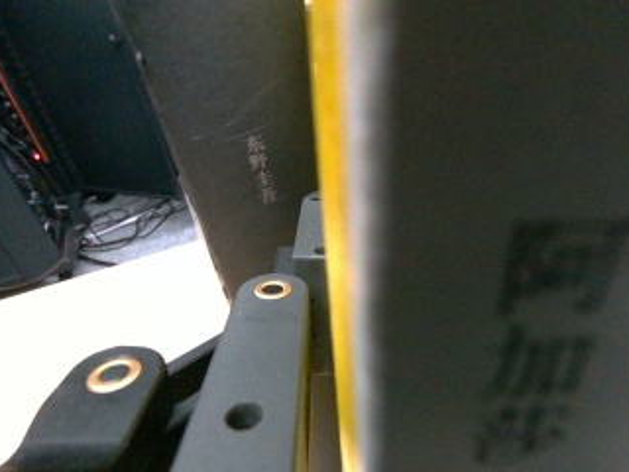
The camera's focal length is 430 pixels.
Let me check the distance from the spot at pixel (93,276) to the spot at pixel (57,34).
[1] 675 mm
[2] 1405 mm
[3] 2926 mm
[4] 324 mm
Answer:
2
Which sits closer to the camera, the spot at pixel (217,290) or the spot at pixel (95,130), in this frame?
[1] the spot at pixel (95,130)
[2] the spot at pixel (217,290)
Answer:
2
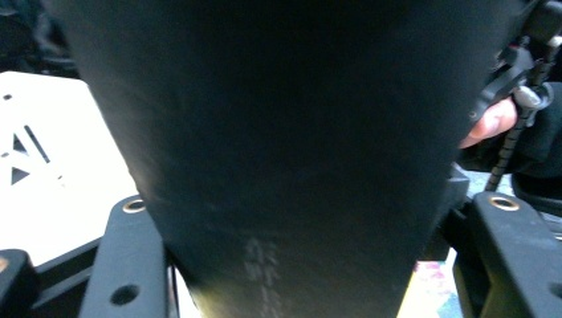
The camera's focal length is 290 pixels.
Let me check the distance from the spot at pixel (200,105) to the spot at pixel (158,289).
[1] 37 mm
[2] 66 mm
Answer:
1
Which sits closer to the camera, the spot at pixel (43,251) or the spot at pixel (341,281), in this frame?
[1] the spot at pixel (43,251)
[2] the spot at pixel (341,281)
Answer:
2
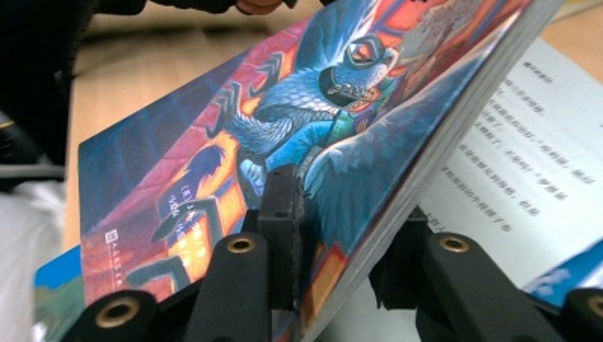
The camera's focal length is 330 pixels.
Let me check the distance from the spot at pixel (23,182) to the spot at pixel (319,173).
[1] 196 mm
[2] 323 mm
Answer:
2
Which sits closer to the camera, the spot at pixel (328,136) or the spot at pixel (281,209), in this frame?
[1] the spot at pixel (328,136)
[2] the spot at pixel (281,209)
Answer:
2
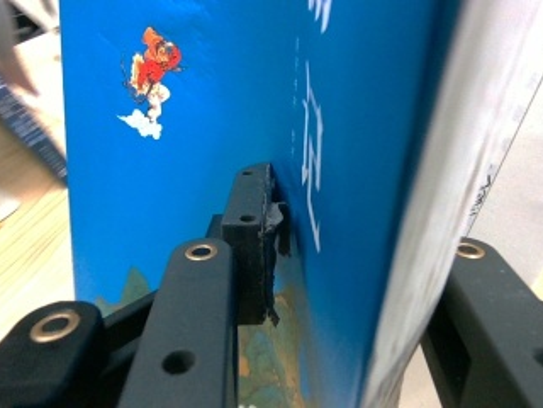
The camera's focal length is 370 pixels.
Let me check the distance from the spot at pixel (53,240) to the spot at pixel (55,45).
[1] 205 mm
[2] 331 mm
[3] 127 mm
[4] 78 mm
Answer:
2
Which sits closer to the camera, the spot at pixel (55,45) or the spot at pixel (111,82), in this frame?
[1] the spot at pixel (111,82)
[2] the spot at pixel (55,45)
Answer:
1
